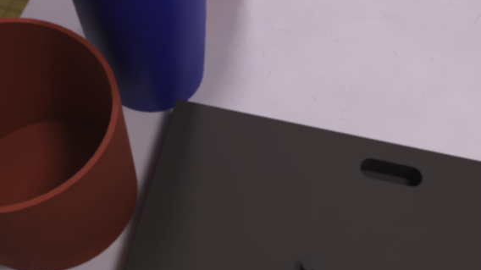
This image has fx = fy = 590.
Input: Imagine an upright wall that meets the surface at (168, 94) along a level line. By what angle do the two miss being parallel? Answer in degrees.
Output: 3°
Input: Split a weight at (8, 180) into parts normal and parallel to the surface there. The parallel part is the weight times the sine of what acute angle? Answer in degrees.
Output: 0°
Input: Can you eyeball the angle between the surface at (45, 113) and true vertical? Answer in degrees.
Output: 1°
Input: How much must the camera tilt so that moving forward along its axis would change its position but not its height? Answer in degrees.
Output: 60°
